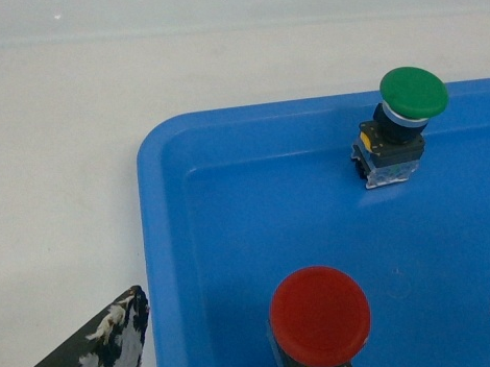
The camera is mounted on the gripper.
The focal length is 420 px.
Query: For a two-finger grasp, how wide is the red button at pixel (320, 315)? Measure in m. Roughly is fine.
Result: ~0.04 m
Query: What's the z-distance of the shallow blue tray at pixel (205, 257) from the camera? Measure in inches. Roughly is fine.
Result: ~10 in
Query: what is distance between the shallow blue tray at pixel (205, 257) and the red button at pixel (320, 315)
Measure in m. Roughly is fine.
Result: ~0.11 m
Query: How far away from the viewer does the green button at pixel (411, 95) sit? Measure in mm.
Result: ~228 mm
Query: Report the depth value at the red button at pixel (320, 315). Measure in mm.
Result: ~156 mm
